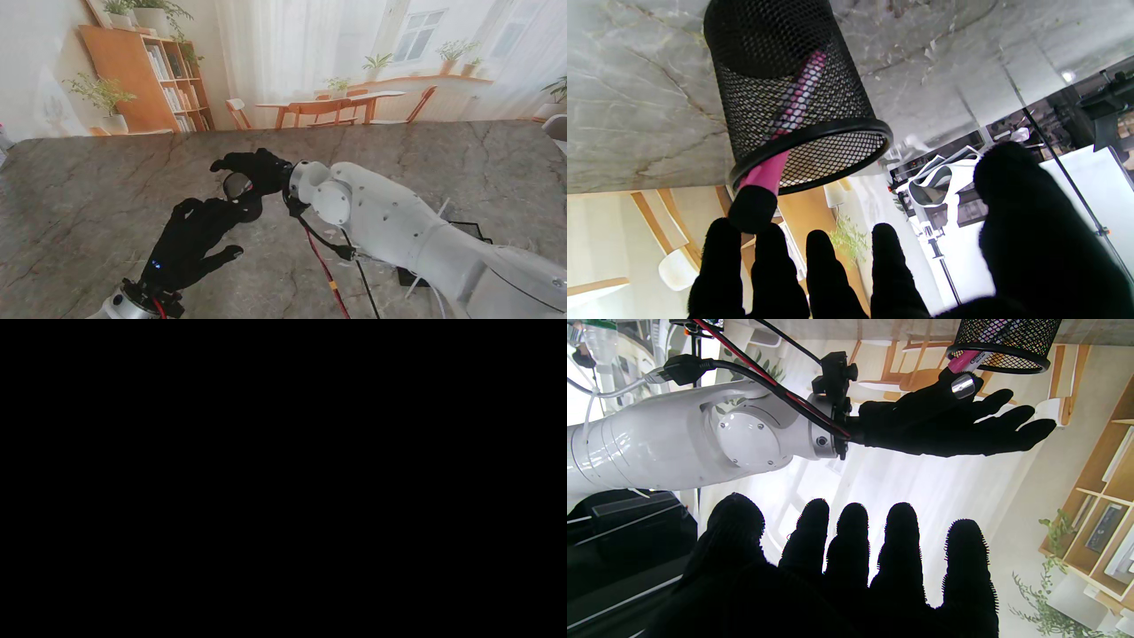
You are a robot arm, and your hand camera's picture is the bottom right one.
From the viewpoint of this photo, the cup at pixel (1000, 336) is 0.202 metres away.
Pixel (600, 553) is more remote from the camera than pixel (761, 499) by 1.448 metres.
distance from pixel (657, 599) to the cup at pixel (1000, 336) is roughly 3.111 metres
